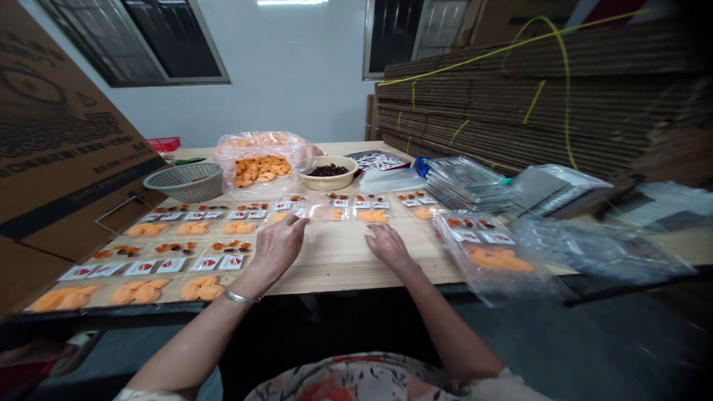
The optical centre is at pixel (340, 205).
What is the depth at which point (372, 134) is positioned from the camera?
6.116 ft

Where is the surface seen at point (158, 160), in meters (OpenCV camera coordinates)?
(-0.660, -0.217, 0.632)

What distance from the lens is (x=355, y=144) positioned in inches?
50.68

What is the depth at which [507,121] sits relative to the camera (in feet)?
1.698

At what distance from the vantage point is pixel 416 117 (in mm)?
810

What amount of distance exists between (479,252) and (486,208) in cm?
20.9

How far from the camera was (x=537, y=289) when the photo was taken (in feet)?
0.981

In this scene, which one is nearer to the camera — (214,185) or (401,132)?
(214,185)

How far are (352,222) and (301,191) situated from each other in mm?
292

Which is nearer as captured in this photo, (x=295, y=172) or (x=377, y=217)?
(x=377, y=217)

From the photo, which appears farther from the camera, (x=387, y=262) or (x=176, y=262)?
(x=176, y=262)

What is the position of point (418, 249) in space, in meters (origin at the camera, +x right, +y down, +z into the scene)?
(0.191, 0.145, 0.430)

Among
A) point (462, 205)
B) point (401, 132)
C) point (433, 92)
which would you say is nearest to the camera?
point (462, 205)

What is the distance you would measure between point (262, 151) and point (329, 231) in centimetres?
48.1

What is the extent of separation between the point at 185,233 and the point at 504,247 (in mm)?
767

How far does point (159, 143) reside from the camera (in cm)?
115.8

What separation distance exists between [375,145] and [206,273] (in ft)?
4.076

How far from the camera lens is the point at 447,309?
266 millimetres

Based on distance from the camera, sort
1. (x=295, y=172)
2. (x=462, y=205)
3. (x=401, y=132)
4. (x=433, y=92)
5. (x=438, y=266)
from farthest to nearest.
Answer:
(x=401, y=132)
(x=433, y=92)
(x=295, y=172)
(x=462, y=205)
(x=438, y=266)

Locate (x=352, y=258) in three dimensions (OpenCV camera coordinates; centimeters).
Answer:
(2.9, 16.6, 40.7)

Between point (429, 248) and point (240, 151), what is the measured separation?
0.741 meters

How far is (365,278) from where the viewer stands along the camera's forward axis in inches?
14.29

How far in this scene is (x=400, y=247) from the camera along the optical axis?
0.335 m
